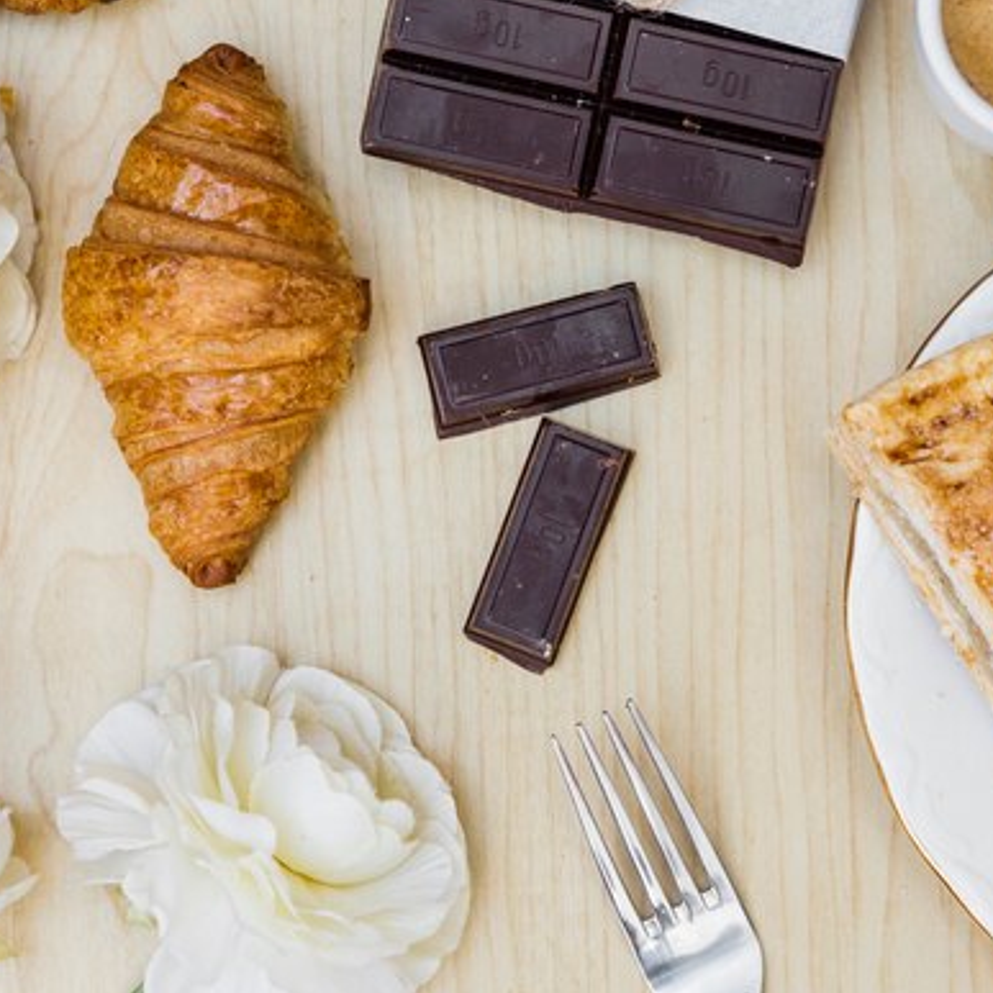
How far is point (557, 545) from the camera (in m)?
0.592
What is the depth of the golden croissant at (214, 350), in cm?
57.9
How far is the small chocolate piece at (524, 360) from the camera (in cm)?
59.5
